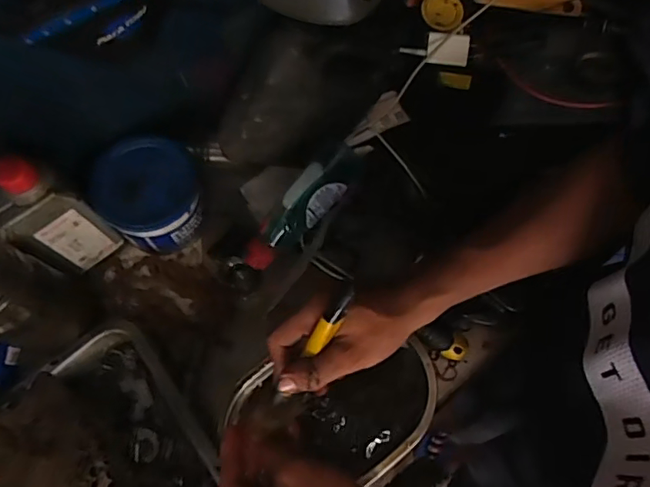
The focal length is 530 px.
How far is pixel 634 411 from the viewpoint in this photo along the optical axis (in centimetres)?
30.9

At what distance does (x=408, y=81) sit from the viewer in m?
0.612

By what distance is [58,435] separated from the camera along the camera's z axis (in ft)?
1.757

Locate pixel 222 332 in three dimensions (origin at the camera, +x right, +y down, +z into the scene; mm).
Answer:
(-110, 97, 607)

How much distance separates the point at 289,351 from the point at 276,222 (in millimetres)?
186

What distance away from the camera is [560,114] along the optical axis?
571mm

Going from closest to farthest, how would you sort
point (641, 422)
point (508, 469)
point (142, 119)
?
point (641, 422)
point (508, 469)
point (142, 119)

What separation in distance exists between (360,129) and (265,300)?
0.228 meters

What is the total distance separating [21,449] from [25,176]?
0.795ft

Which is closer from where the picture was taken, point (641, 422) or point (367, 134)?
point (641, 422)

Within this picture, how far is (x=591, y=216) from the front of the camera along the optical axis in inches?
16.37

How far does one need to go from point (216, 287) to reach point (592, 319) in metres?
0.409

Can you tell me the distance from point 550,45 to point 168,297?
533 millimetres

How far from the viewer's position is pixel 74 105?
564 millimetres

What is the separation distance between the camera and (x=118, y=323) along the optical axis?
1.883 feet

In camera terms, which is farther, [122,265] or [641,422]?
[122,265]

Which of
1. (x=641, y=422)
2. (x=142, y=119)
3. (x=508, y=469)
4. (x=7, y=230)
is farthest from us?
(x=142, y=119)

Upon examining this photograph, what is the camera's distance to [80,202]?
0.538 meters

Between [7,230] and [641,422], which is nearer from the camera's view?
[641,422]

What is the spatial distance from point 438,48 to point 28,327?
0.500 m

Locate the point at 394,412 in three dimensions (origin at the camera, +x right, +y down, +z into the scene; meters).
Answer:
(0.075, 0.176, 0.559)

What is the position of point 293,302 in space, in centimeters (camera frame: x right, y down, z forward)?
(-3.4, 6.7, 62.1)

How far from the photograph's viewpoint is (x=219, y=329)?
23.92 inches
